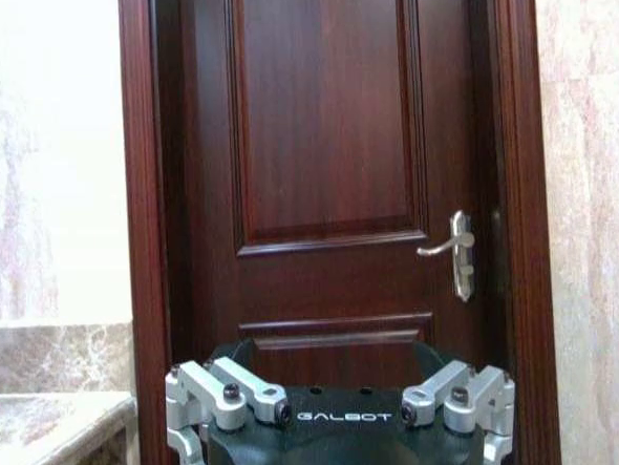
1. From the camera's point of view, is point (574, 162) or point (269, 173) farther away? Reply in plain English.
That would be point (269, 173).
2. distance from camera to point (576, 395)? Reply in plain English.
Its depth is about 23.2 inches.
3. Could you estimate how far point (350, 247) is from the camera? Reply in plain English.
Somewhere near 29.5 inches.
4. need distance point (576, 395) to point (574, 162)
Reply in plain English.
Looks like 12.2 inches.
5. Give me the difference in range between point (434, 37) and point (531, 440), the first being farther. Reply in plain English.
About 5.7 inches.
6. Point (77, 20) is how far from the camera? Reply in plain English.
30.4 inches.
7. Point (350, 247) is how far from point (77, 20)? Reply in plain English.
Around 28.4 inches.
